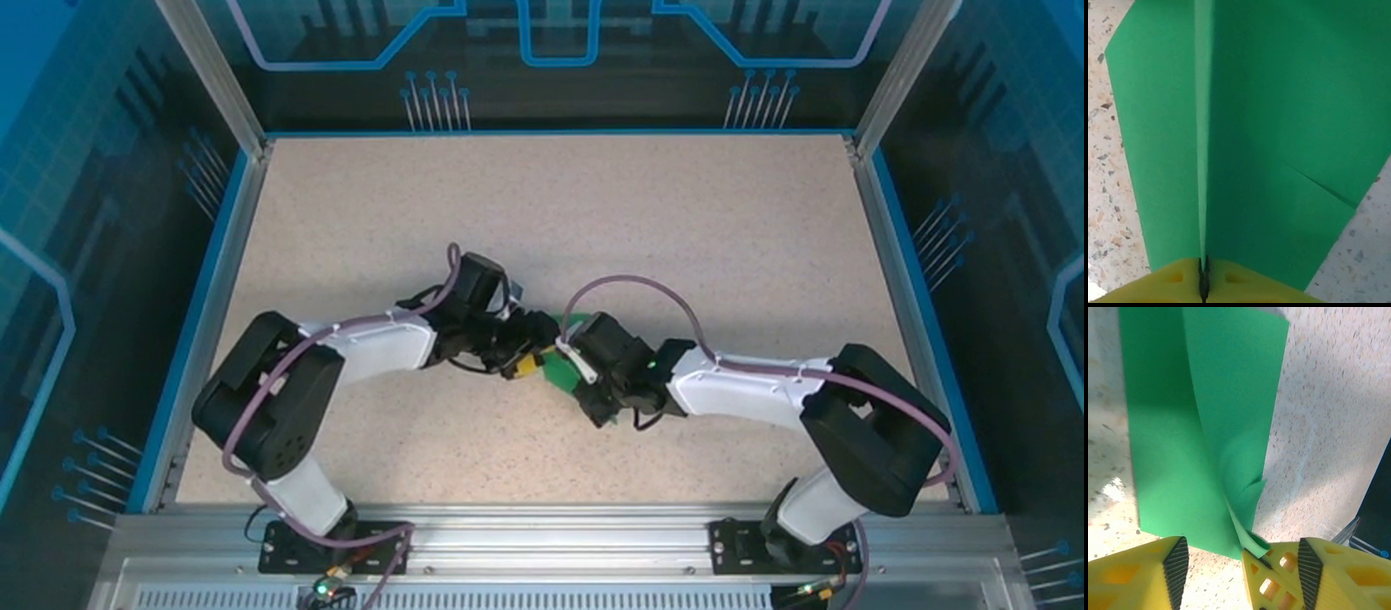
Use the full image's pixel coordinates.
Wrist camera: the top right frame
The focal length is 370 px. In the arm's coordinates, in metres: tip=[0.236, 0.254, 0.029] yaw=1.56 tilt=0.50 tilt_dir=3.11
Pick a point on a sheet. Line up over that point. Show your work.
Sheet: at (1320, 56)
Spot straight below the gripper: (1204, 259)
Gap right in the image ≈ 0.036 m
Gap up in the image ≈ 0.062 m
Image right, in the arm's axes = (cos(yaw), sin(yaw)) = (cos(1.56), sin(1.56)) = (0.011, 1.000)
Image up, in the arm's axes = (-sin(yaw), cos(yaw)) = (-1.000, 0.011)
Move = gap right × image right + gap up × image up = 0.036 × (0.011, 1.000) + 0.062 × (-1.000, 0.011) = (-0.062, 0.037) m
Target = tip + move = (0.236, 0.254) + (-0.062, 0.037) = (0.174, 0.291) m
Distance to move = √((-0.062)² + 0.037²) = 0.072 m
Lined up already (within 0.02 m)? 0.072 ≥ 0.02, so no
